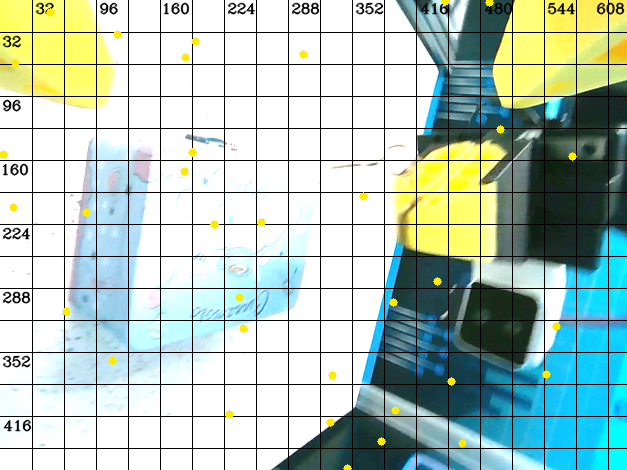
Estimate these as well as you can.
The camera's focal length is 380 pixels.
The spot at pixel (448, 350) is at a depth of 0.784 m.
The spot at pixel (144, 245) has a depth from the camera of 0.214 m.
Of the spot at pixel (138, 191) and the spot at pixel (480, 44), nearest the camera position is the spot at pixel (138, 191).
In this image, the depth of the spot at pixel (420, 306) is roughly 0.821 m.
